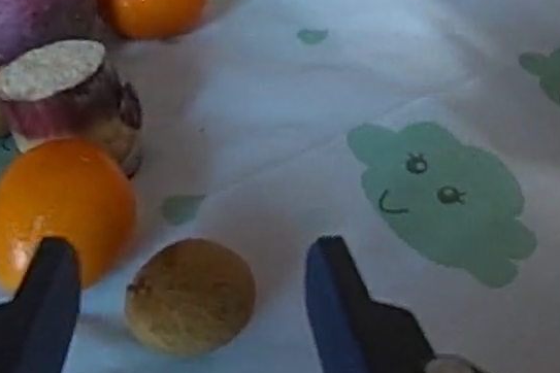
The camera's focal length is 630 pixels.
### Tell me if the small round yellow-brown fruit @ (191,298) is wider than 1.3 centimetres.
Yep

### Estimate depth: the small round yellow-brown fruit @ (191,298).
Approximately 13 centimetres

